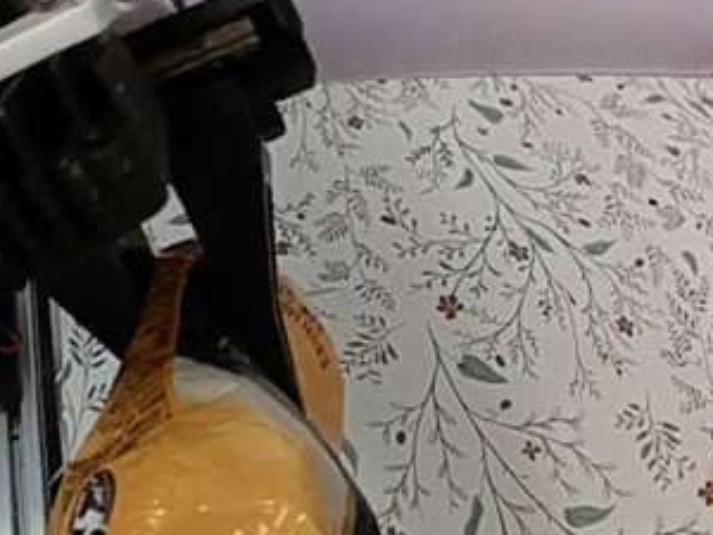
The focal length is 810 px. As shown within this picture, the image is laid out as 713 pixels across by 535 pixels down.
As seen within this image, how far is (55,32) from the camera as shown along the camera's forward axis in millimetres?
106

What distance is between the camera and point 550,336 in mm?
522

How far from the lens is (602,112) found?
68.7cm

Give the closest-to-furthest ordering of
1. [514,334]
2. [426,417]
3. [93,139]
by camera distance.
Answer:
[93,139], [426,417], [514,334]

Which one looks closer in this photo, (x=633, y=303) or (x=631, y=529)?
(x=631, y=529)

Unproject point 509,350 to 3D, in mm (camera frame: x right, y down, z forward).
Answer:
(98, 51, 510)

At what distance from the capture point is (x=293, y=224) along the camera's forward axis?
0.55 meters

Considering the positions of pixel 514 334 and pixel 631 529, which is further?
pixel 514 334

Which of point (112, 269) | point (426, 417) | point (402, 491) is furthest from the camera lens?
point (426, 417)

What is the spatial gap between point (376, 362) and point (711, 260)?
11.56 inches

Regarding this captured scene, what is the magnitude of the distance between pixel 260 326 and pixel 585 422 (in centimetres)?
35.4

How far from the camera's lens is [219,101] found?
0.566ft

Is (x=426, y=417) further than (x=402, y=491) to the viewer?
Yes

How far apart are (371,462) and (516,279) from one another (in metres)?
0.18

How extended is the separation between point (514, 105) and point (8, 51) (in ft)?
1.99

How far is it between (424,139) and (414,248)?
11.4 centimetres

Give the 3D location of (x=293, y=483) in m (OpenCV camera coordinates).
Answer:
(-0.008, 0.028, 0.103)

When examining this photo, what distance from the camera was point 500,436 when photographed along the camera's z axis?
0.47m

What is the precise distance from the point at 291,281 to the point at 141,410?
0.40 meters

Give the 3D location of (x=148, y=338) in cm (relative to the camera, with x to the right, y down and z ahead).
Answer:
(-4.0, 1.4, 15.2)

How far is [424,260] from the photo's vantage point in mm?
547

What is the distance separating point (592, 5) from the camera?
0.73 meters

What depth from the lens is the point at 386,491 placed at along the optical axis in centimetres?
43.6
